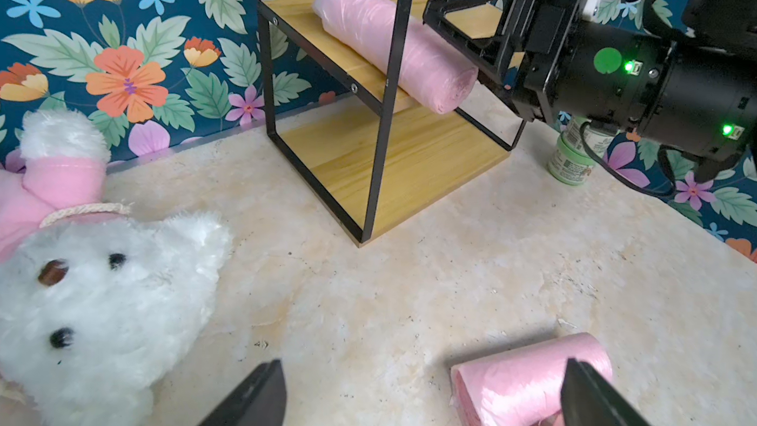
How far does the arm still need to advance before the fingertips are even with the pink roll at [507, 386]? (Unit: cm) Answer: 12.3 cm from the fingertips.
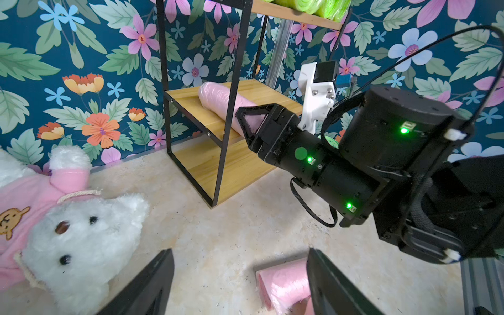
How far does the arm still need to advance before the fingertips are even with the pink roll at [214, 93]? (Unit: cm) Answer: 26.9 cm from the fingertips.
